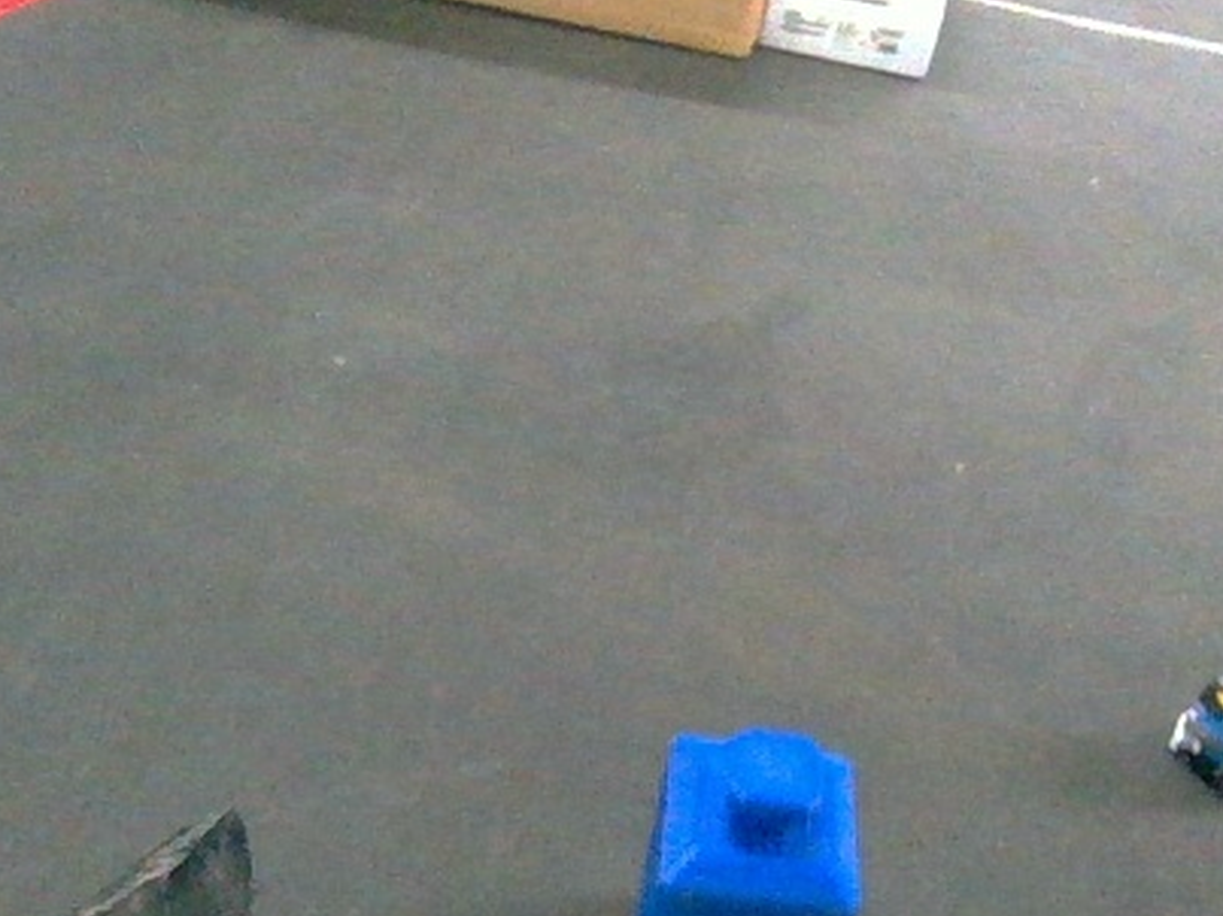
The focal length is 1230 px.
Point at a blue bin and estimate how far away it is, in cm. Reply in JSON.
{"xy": [751, 896], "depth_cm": 27.3}
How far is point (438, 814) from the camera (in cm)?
36.7
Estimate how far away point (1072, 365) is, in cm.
65.7
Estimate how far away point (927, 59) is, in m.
1.000
